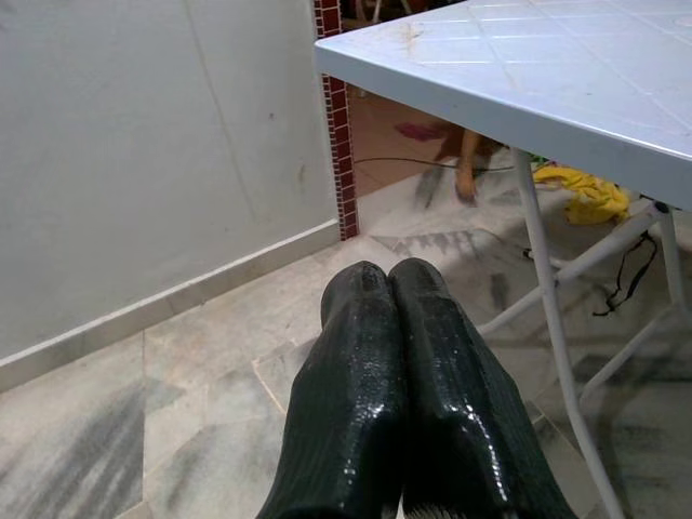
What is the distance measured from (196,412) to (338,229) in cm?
67.6

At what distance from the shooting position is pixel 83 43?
2.810 feet

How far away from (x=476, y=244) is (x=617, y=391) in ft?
1.836

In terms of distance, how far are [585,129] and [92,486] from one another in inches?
41.84

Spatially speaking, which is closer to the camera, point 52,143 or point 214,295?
point 52,143

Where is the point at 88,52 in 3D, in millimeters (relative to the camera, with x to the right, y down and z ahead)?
(-499, -390, 865)

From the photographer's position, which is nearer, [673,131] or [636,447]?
[673,131]

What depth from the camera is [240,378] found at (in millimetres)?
1052

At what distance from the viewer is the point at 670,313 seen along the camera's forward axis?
918 millimetres

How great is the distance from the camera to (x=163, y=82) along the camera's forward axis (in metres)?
0.949

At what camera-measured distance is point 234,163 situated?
3.683 ft

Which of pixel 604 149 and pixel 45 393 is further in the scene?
pixel 45 393

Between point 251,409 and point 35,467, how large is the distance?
1.519ft

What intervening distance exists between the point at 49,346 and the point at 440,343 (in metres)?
1.290

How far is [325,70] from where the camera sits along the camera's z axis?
2.190 feet

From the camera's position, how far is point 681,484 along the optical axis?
2.626 ft

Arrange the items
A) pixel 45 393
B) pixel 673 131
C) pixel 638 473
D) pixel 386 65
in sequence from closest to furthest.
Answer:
pixel 673 131
pixel 386 65
pixel 638 473
pixel 45 393

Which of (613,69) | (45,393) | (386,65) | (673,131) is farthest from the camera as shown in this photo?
(45,393)

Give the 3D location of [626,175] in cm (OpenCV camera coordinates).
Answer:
(23.4, -6.1, 35.6)

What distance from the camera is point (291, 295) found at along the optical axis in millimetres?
1255

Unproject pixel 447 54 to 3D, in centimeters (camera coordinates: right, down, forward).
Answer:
(13.6, -25.3, 56.4)

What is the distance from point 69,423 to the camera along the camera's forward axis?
3.304 ft

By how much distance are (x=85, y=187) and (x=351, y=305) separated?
1068mm
